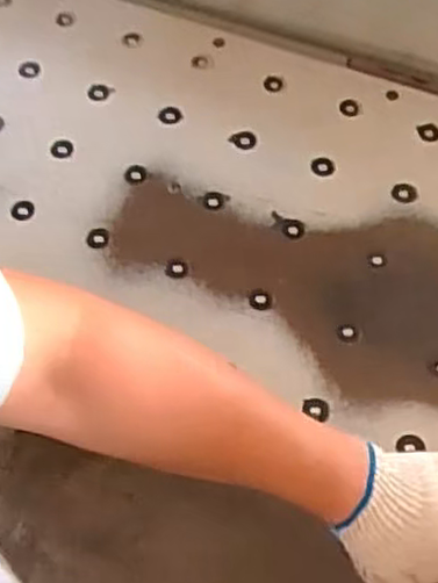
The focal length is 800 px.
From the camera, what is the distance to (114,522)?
5.132ft

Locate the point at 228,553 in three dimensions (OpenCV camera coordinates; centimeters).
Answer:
(1.9, 51.4, 154.1)

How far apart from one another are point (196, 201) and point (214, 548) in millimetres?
1002

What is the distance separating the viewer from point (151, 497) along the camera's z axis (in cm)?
158.8

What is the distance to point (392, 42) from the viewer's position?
2.623ft

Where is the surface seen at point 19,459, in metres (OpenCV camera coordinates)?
(-0.407, 0.341, 1.588)

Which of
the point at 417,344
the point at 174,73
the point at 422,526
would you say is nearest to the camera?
the point at 422,526

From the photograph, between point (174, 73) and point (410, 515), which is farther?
point (174, 73)

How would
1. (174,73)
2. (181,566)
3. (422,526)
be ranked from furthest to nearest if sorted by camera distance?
(181,566) > (174,73) > (422,526)

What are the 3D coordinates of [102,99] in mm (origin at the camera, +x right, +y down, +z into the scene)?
(-114, -187, 794)

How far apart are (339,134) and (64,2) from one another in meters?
0.326

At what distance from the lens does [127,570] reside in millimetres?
1525

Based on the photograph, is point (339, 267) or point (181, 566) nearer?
point (339, 267)

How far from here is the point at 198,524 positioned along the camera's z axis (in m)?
1.568

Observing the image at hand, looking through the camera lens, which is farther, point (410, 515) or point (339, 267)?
point (339, 267)

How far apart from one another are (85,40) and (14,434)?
99.8 cm

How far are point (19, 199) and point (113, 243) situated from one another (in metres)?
0.102

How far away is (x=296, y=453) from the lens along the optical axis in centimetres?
50.8

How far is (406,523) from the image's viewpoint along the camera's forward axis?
532 millimetres

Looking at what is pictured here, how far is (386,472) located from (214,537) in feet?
3.552

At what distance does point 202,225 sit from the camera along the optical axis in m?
0.720

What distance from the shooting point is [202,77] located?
814mm

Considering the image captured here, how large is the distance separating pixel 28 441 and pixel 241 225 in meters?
1.044
